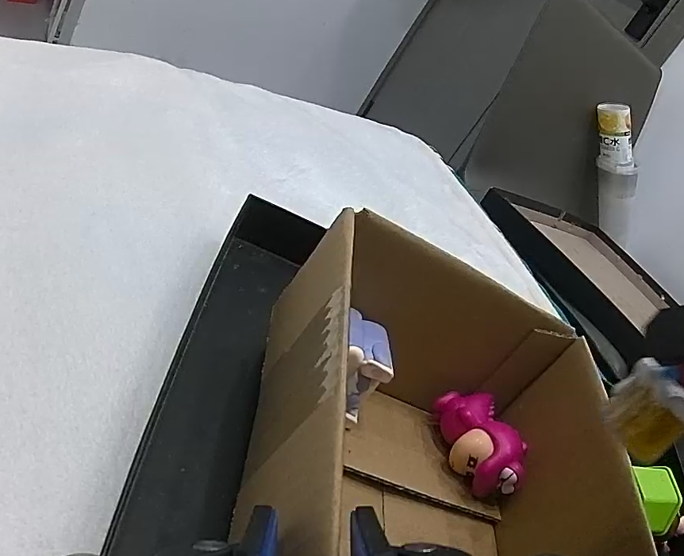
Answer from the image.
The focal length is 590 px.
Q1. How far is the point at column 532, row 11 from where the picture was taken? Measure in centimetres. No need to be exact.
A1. 130 centimetres

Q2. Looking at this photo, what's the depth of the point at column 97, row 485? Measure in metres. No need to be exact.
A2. 0.21 metres

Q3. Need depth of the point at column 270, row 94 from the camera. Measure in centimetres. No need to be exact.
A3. 65 centimetres

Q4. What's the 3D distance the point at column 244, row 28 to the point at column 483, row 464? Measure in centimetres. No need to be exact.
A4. 145 centimetres

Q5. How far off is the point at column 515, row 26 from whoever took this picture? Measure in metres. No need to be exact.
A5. 1.34 metres

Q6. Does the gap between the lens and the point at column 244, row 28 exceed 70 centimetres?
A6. yes

